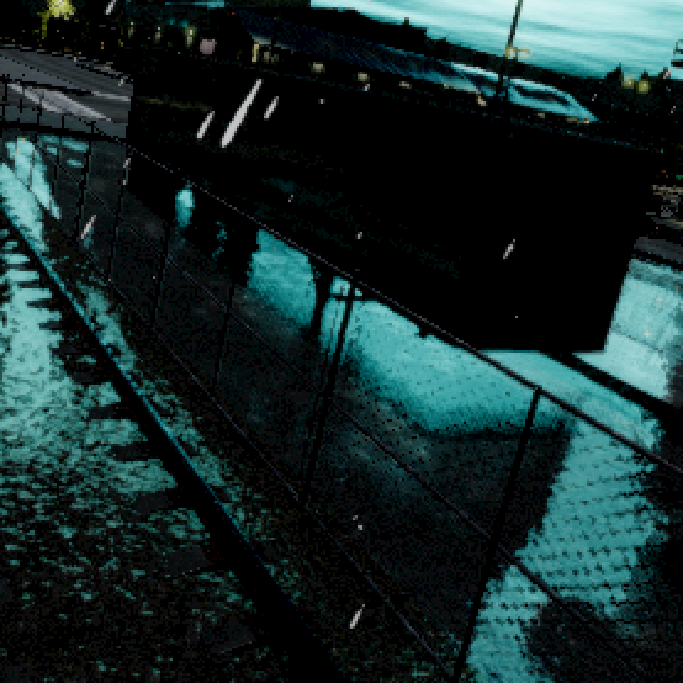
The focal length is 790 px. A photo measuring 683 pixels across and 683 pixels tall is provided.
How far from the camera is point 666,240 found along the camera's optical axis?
113 ft

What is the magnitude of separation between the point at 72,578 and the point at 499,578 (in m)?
3.73

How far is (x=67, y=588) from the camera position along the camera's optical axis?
5256 millimetres

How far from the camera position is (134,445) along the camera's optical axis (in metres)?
7.09

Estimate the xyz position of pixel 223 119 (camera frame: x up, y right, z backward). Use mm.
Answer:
(4648, -2502, -15740)

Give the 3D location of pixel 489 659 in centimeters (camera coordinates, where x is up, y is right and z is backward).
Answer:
(-215, 99, -590)

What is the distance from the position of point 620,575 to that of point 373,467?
2541 mm

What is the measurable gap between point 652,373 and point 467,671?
894cm

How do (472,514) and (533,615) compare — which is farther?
(472,514)

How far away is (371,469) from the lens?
8.57 m

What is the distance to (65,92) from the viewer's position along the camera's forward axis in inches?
1780

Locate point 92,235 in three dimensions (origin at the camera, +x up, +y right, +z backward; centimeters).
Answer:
(204, -473, -1439)

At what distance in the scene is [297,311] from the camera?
13.8 m

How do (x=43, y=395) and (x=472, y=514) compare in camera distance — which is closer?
(x=43, y=395)

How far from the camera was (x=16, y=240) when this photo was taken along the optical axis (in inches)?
479

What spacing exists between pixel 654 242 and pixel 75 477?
31.3 metres

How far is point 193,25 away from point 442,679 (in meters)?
72.7

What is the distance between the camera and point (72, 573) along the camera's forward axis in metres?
5.40

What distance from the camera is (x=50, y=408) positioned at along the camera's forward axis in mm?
7452

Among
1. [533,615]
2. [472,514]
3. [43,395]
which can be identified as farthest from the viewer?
[472,514]

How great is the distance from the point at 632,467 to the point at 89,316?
7.20 meters

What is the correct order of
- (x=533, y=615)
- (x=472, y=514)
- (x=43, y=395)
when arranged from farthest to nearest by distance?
(x=472, y=514)
(x=43, y=395)
(x=533, y=615)
